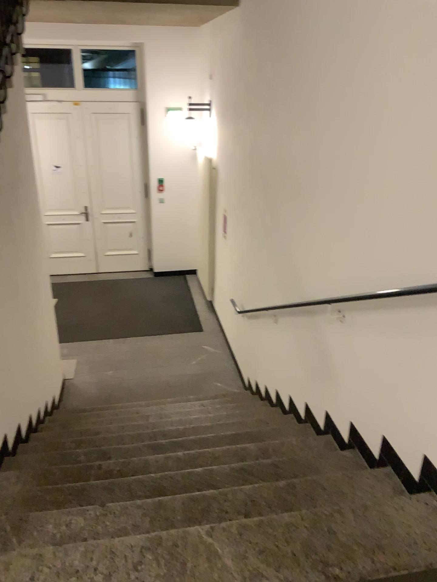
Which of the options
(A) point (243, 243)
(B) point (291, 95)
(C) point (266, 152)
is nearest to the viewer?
(B) point (291, 95)

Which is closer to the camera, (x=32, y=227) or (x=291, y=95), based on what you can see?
(x=291, y=95)

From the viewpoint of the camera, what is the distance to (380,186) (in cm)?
216

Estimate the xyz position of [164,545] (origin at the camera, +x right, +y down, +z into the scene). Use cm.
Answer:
(-18, 90, 166)

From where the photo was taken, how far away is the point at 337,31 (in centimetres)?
247

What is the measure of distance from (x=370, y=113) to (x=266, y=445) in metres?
1.86

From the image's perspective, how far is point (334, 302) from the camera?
9.00ft

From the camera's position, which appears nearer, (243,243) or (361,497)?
(361,497)

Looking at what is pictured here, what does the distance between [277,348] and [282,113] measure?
1748mm

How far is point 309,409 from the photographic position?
10.5 feet

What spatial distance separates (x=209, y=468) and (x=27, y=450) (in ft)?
4.20

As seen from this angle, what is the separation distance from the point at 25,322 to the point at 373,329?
248 cm

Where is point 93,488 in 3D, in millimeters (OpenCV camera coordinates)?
(-560, 920, 2180)

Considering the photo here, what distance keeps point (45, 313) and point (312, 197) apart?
2.10 metres

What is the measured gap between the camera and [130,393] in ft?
15.4

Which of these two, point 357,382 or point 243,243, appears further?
point 243,243

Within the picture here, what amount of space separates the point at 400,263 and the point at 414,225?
0.63 feet

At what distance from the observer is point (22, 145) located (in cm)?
362

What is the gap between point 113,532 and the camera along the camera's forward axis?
5.89 feet

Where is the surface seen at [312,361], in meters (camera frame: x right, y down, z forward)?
(0.61, 0.50, 3.14)

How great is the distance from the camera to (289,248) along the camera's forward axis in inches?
135

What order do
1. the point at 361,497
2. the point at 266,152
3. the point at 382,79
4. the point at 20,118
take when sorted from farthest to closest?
1. the point at 266,152
2. the point at 20,118
3. the point at 382,79
4. the point at 361,497

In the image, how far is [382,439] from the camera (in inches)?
87.6
